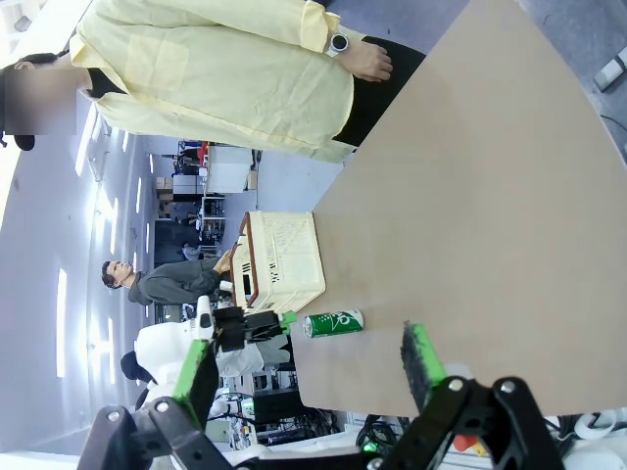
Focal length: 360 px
- the spot at (570, 165) z-depth: 298 millimetres.
- estimated 3D distance, the spot at (375, 56) to the spot at (359, 132): 196 millimetres.
- distance from camera to the spot at (151, 95): 639 millimetres.
- depth to the spot at (375, 56): 650 millimetres.
